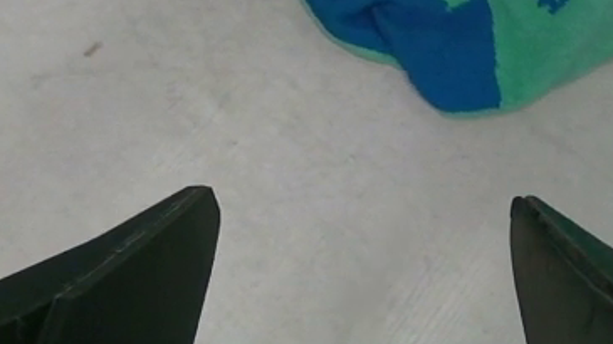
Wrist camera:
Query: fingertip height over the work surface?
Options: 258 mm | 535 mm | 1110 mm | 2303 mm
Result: 258 mm
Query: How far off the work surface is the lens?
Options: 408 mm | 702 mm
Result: 408 mm
